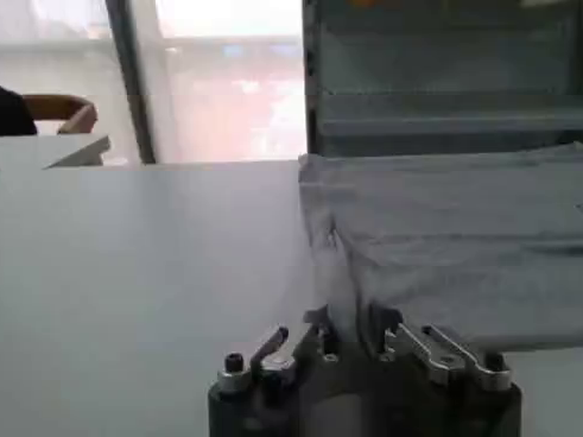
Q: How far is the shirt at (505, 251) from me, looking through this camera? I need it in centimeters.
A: It's 27.7 centimeters away.
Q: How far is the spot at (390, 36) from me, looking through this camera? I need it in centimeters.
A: It's 125.6 centimeters away.
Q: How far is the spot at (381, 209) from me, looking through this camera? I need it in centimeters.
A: It's 35.7 centimeters away.
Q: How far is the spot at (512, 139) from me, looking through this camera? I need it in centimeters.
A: It's 131.9 centimeters away.
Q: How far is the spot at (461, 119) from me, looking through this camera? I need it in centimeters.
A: It's 99.1 centimeters away.
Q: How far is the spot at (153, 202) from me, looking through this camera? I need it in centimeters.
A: It's 40.9 centimeters away.
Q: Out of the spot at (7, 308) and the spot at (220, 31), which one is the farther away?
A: The spot at (220, 31), it's more distant.
